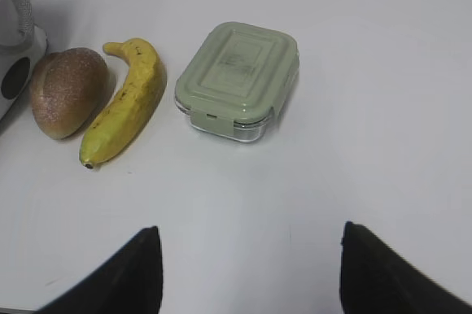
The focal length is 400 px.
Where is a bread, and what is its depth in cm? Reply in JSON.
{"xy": [69, 91], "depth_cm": 40.1}
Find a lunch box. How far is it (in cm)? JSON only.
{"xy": [237, 80], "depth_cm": 40.5}
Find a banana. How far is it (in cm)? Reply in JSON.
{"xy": [127, 97], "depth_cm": 42.0}
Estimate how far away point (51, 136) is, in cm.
41.2
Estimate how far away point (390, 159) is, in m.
0.420
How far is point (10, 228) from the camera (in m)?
0.372
